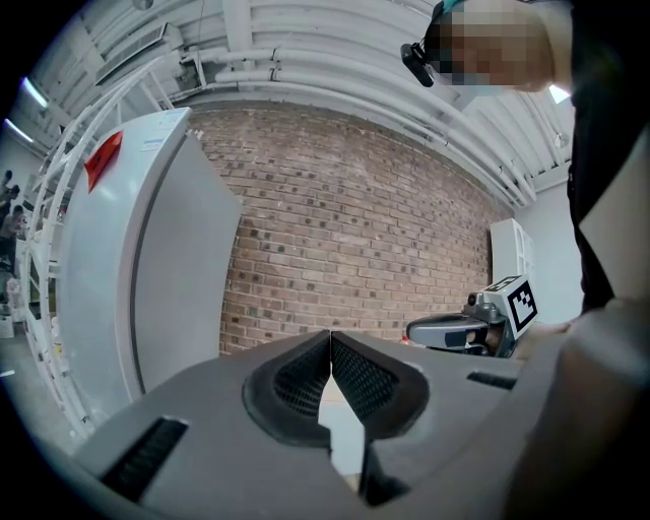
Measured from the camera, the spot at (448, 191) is 108.6 cm away.
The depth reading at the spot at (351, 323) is 81.3 cm.
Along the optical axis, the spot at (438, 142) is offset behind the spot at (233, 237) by 38.2 cm.
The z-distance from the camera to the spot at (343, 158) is 92.4 cm.
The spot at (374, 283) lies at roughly 86.2 cm from the camera.
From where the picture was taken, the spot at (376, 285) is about 86.2 cm away.
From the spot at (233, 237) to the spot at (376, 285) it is 81.1 cm.
